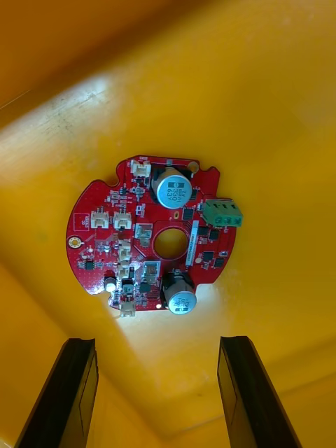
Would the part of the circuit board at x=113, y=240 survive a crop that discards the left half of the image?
no
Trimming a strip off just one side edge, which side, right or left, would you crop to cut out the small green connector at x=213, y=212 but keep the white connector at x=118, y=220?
right
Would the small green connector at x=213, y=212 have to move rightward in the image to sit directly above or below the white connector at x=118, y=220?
no
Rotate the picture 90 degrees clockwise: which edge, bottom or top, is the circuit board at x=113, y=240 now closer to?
top
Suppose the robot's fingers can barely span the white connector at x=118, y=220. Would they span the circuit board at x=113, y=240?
no
